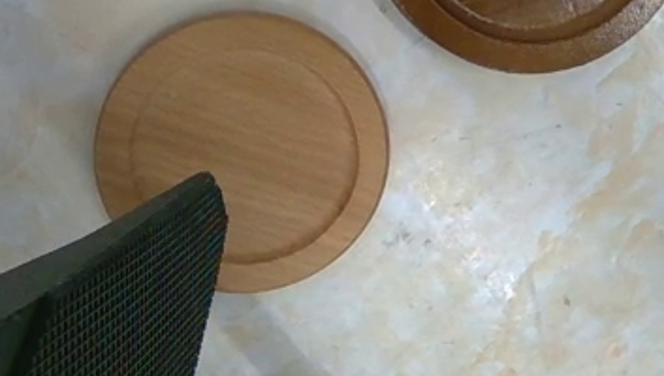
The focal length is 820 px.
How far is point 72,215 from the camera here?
0.889 ft

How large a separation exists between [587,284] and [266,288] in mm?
114

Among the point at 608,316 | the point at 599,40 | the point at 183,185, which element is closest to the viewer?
the point at 183,185

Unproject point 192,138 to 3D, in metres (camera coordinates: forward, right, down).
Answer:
(0.261, -0.042, -0.016)

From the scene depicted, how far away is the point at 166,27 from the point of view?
10.12 inches

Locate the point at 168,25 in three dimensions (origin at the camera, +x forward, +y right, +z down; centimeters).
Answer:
(25.7, -5.0, -5.1)

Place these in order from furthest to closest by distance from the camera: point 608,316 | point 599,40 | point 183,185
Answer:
point 608,316, point 599,40, point 183,185

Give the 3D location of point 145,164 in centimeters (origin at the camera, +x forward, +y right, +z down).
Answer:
(26.2, -5.6, -0.8)

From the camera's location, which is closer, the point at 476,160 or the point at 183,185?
the point at 183,185

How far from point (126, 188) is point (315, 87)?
6.5 centimetres

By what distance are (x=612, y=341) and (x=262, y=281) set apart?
0.425 feet

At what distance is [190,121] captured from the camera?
10.23 inches

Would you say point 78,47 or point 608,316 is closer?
point 78,47

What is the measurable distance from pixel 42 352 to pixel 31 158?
188 millimetres

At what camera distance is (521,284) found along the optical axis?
0.29 metres

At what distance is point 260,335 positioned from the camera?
28.6 centimetres

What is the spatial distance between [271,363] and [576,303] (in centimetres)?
10.9

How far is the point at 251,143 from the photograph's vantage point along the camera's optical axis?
263 mm

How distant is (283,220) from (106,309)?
165mm

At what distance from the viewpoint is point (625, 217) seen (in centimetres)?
28.4

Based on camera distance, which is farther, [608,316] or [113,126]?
[608,316]

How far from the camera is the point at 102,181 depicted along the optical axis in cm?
26.3

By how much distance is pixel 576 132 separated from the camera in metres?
0.27
